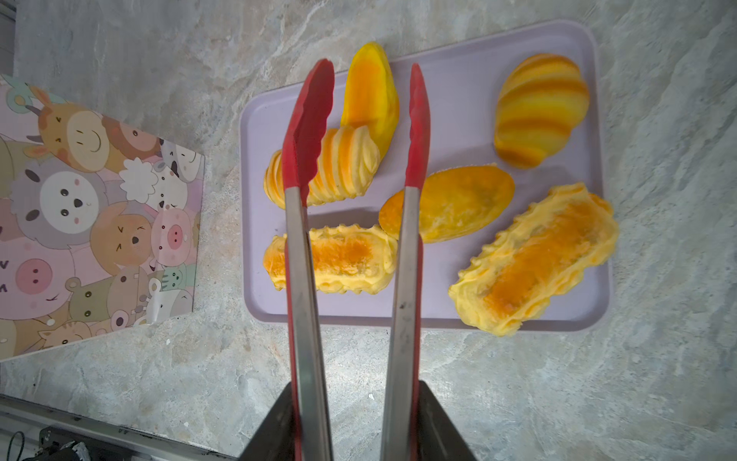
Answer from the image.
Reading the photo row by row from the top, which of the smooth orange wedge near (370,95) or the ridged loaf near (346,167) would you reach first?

the smooth orange wedge

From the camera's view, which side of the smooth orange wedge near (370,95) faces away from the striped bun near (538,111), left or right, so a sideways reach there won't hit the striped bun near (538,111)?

left

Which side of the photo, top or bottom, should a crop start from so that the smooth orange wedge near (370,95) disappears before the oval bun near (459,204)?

top

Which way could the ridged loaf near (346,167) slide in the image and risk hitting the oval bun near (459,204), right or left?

right

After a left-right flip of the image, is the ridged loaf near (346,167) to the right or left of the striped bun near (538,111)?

right

